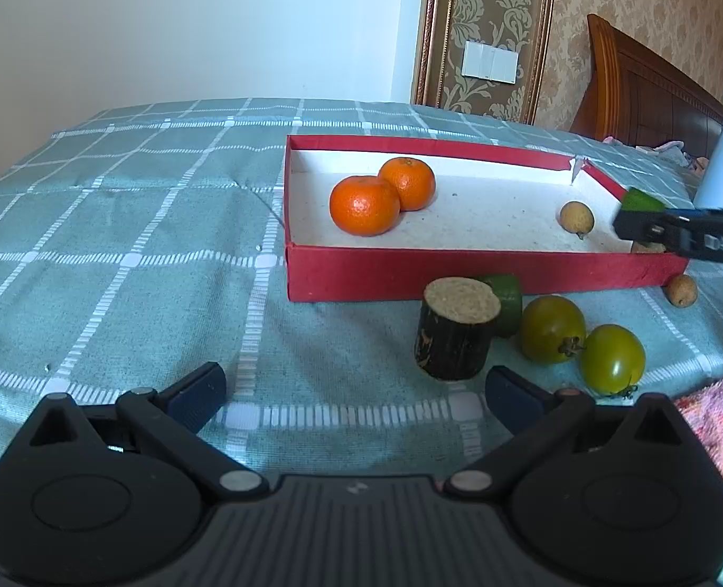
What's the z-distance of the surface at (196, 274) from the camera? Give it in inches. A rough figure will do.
8 in
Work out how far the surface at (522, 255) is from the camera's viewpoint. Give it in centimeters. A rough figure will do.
20 cm
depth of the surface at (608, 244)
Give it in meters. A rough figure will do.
0.29 m
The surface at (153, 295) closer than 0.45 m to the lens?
Yes
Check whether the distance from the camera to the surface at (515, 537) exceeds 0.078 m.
No
